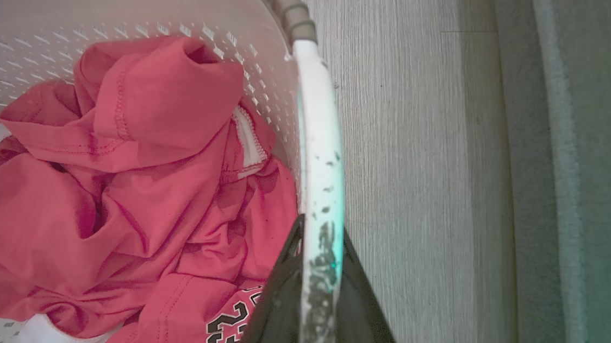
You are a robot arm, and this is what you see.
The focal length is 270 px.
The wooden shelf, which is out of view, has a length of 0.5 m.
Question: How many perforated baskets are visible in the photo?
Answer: One basket

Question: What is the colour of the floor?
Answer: The floor is grey.

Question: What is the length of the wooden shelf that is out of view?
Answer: 0.5 m

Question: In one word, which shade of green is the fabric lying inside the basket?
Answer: Red

Question: whats closer to the camera the red shirt near 105,200 or the spot at 122,20
Answer: The nearer one is the spot at 122,20.

Question: How far is the spot at 54,175 from me, looking through this camera?
Answer: Looks like 19.1 cm.

